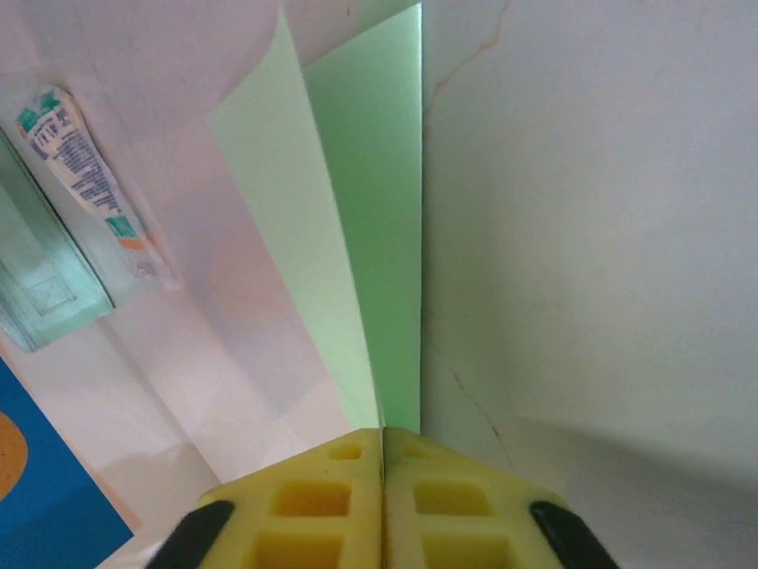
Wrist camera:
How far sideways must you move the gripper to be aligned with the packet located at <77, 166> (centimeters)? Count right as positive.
-16.7

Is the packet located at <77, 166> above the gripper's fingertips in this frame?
yes

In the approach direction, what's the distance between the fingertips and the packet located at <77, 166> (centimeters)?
18.4

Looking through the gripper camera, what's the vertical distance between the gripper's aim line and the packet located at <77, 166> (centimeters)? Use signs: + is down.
-1.7

